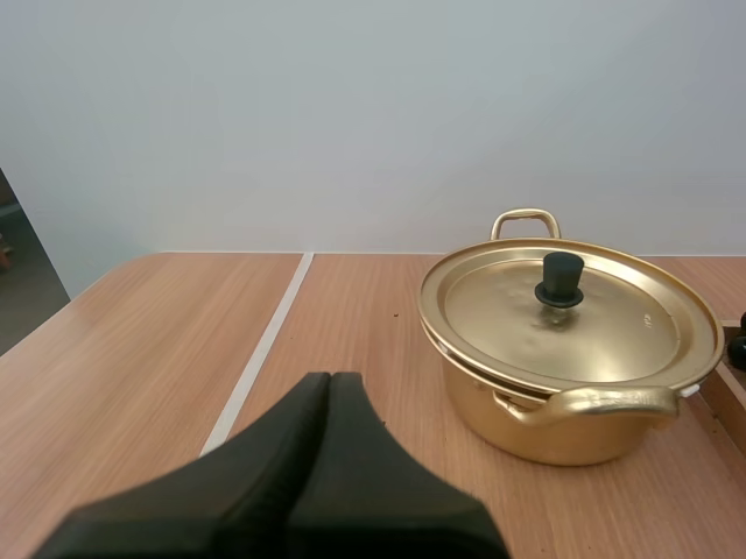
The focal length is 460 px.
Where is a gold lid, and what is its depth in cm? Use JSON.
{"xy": [641, 331], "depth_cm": 25.1}
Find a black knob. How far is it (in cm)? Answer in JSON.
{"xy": [557, 291], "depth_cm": 26.5}
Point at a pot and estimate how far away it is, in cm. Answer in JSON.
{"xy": [574, 346], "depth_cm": 24.0}
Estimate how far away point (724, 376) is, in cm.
28.2
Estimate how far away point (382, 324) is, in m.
0.389
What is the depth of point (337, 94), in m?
0.420
